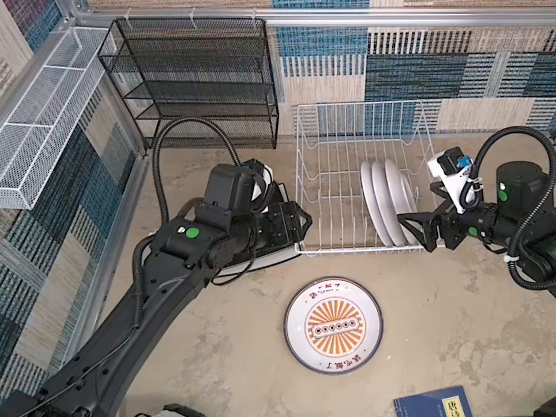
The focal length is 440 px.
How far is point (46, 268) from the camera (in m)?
0.86
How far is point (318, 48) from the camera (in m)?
1.05
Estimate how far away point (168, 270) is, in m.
0.50
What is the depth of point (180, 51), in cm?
104.5
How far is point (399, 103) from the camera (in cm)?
116.5
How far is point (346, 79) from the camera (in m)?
1.12
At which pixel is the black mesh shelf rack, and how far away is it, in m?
(187, 83), 1.117 m
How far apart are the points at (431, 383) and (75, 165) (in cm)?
87.3
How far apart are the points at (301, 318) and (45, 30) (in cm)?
77.5
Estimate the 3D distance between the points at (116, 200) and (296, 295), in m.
0.57
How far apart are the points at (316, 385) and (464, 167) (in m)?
0.50
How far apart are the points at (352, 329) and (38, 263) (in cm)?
62.1
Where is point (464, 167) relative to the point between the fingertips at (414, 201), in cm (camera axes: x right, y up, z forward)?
5.0, 5.5, -11.5
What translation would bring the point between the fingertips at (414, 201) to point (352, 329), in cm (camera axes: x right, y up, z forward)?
-10.2, -26.3, 13.5
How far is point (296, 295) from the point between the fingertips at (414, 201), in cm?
34.7
